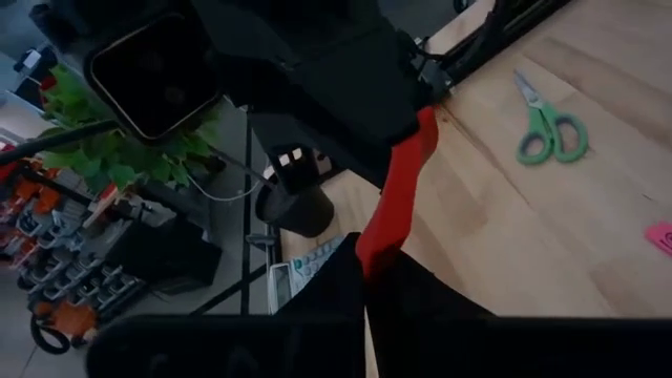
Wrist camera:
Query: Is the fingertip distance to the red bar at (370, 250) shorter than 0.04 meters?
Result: Yep
